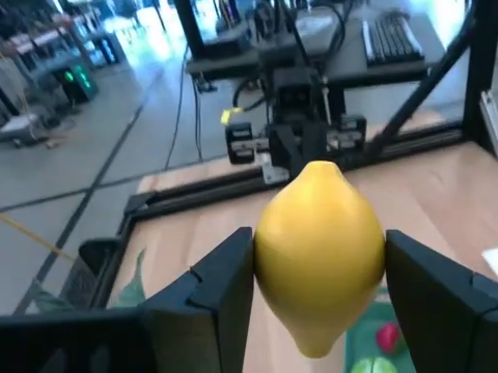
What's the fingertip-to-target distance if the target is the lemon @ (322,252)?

0.019 meters

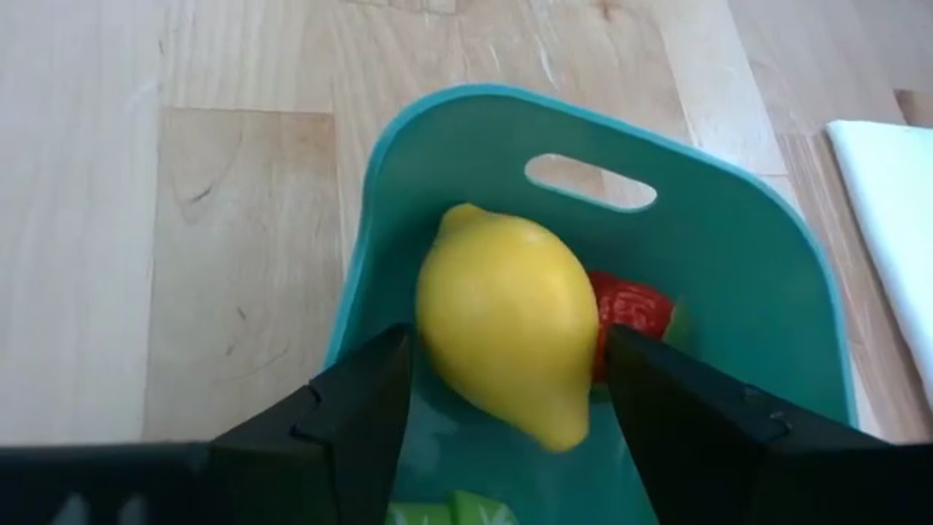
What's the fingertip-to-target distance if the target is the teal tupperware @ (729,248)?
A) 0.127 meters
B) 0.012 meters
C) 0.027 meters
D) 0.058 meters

D) 0.058 meters

